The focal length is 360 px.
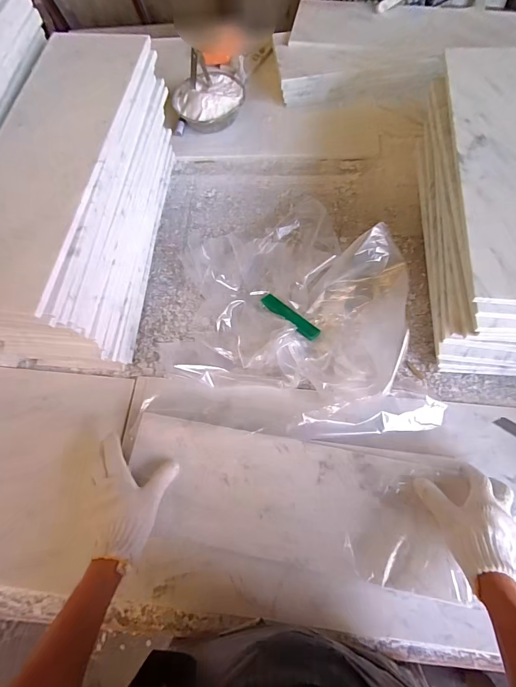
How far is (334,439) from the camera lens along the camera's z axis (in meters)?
0.50

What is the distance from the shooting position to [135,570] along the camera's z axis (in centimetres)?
49.4

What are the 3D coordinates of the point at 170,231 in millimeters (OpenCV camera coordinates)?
(-171, -219, 701)

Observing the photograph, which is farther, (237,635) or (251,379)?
(251,379)

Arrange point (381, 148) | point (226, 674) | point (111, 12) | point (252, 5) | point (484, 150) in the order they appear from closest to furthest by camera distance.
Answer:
point (226, 674), point (484, 150), point (381, 148), point (252, 5), point (111, 12)

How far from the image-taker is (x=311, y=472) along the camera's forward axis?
49.3cm

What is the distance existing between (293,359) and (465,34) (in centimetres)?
78.8

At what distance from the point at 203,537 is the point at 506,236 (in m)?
0.55

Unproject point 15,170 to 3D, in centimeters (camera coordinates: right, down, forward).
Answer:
(-34.2, -24.4, 50.5)

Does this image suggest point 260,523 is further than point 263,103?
No

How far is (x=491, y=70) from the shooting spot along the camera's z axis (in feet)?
1.84

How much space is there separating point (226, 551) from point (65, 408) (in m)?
0.32

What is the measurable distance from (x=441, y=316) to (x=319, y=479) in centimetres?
28.9

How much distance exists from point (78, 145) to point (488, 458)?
0.80 m

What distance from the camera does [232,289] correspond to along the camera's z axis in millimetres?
624

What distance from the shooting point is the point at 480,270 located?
1.449 ft

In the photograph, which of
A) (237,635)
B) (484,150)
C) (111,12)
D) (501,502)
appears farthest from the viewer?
(111,12)

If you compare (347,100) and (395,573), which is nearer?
(395,573)

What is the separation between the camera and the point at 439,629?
44.1 cm

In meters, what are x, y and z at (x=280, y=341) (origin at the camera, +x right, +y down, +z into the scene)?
(0.034, -0.002, 0.528)

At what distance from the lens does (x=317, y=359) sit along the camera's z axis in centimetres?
55.8

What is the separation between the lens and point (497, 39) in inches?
28.80

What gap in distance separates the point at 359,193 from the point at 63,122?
525 mm
